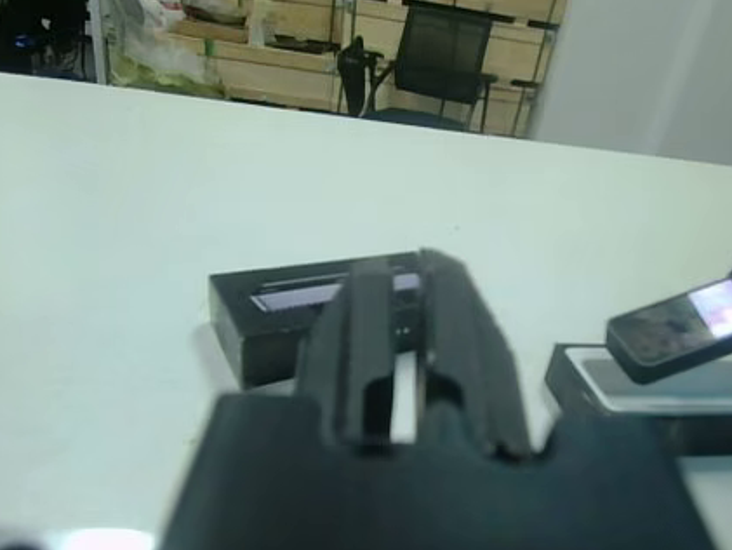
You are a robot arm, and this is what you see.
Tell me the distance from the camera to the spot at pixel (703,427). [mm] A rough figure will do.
190 millimeters.
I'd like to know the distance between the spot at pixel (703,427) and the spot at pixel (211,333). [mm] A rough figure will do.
211 millimeters.
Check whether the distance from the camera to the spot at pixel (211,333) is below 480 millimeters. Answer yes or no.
Yes.
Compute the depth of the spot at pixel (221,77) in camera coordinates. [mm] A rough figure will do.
2482 millimeters.
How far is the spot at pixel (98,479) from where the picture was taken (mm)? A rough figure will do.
162 millimeters.
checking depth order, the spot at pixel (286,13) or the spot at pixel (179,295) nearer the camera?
The spot at pixel (179,295).
